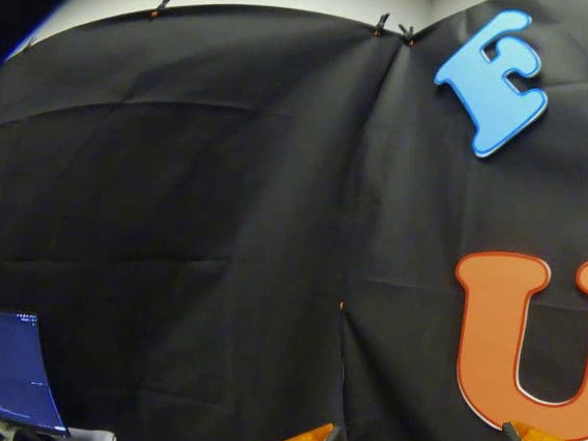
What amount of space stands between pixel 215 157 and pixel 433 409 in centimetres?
67.9

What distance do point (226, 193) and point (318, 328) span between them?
14.53 inches

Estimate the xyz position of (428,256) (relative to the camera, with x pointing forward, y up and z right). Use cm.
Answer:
(48.9, -6.2, 21.1)

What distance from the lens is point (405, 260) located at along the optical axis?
0.52 metres

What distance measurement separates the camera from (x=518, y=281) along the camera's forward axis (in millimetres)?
338

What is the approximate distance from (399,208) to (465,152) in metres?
0.16

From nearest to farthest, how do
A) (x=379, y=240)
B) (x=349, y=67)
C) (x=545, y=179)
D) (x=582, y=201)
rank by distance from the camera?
(x=582, y=201) < (x=545, y=179) < (x=379, y=240) < (x=349, y=67)

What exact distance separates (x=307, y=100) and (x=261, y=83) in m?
0.13

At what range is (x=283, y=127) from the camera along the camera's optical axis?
0.73 m

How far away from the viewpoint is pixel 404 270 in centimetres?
52.1

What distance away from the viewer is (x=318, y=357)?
2.076 feet

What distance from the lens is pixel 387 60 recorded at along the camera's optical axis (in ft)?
2.56

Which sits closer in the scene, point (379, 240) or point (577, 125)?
point (577, 125)

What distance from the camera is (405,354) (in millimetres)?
479

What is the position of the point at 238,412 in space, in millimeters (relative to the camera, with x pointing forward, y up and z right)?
(612, -444, -162)

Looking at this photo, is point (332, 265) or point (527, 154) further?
point (332, 265)

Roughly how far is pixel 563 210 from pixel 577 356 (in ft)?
0.70

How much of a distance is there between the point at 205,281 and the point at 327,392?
368 millimetres

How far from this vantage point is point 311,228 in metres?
0.68

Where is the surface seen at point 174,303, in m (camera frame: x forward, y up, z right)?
(0.648, -0.172, -0.262)

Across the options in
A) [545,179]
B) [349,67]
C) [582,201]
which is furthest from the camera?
[349,67]

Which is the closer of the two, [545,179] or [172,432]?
[545,179]

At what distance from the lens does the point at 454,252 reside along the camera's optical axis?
0.45m
